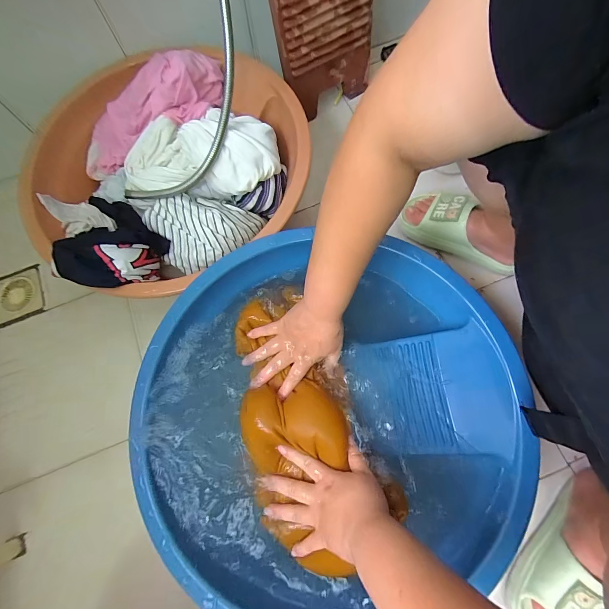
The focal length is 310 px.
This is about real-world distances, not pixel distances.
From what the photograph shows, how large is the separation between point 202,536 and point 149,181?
0.53m

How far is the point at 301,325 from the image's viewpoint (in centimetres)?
41.0

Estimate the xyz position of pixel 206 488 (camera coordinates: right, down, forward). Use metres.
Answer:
(-0.121, 0.227, 0.378)

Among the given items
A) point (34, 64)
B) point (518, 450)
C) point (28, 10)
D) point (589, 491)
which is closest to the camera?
point (518, 450)

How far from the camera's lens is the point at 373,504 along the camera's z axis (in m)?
0.31

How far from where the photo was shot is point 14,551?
1.579 feet

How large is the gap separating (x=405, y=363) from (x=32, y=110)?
85.6 centimetres

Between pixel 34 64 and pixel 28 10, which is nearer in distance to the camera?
pixel 28 10

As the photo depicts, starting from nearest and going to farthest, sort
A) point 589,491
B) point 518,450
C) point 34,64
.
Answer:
point 518,450 → point 589,491 → point 34,64

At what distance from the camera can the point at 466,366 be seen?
1.317 feet

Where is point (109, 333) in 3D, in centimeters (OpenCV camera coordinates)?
(-39.6, 5.9, 61.9)

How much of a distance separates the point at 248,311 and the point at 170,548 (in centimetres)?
29.8

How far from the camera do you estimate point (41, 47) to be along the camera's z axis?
0.52 m

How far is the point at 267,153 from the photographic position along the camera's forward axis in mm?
497

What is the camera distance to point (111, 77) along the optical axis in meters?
0.59

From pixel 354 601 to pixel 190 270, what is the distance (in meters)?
0.49

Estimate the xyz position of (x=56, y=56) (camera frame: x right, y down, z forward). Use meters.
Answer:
(-0.441, -0.442, 0.544)

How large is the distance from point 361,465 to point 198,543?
0.701 feet

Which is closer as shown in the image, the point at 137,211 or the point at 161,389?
the point at 161,389

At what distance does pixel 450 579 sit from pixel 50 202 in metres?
0.75

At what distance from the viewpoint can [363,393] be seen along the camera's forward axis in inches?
15.75

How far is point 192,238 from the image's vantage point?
1.596ft
